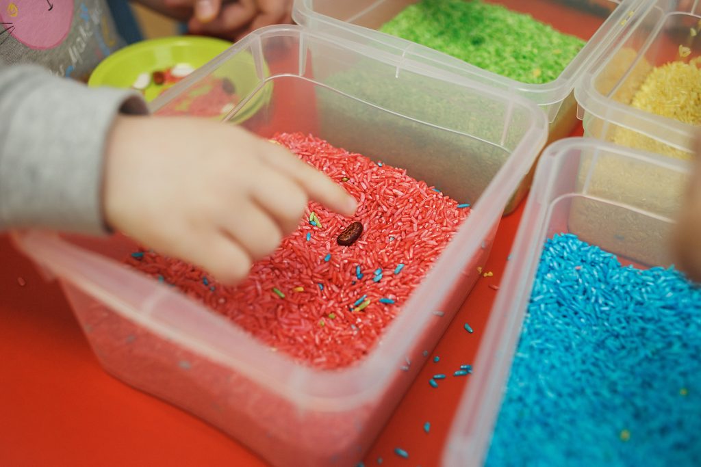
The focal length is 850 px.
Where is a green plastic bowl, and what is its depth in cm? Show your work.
Position in the image: (181, 55)
Edges: (105, 59), (268, 83)
Apparent size = √((268 − 105)² + (83 − 59)²) = 165 px
Real size ≈ 12.3 cm
Depth = focal length × real size ÷ apparent size = 850 × 12.3 ÷ 165 = 63.4 cm
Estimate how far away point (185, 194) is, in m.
0.359
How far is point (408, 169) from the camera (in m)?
0.570
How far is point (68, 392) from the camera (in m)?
0.458
